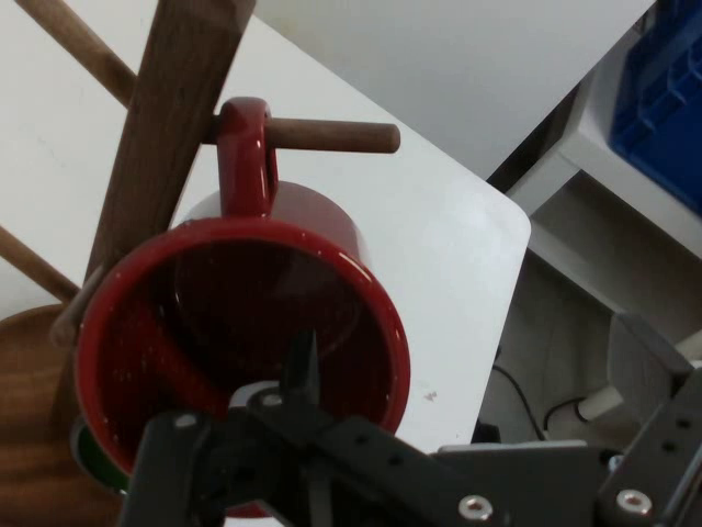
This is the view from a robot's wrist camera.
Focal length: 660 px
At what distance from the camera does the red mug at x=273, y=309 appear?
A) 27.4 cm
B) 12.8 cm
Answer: A
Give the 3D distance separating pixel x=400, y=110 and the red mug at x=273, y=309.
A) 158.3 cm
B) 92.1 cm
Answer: B
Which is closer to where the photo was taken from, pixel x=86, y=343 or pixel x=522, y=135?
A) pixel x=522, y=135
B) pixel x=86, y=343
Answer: B
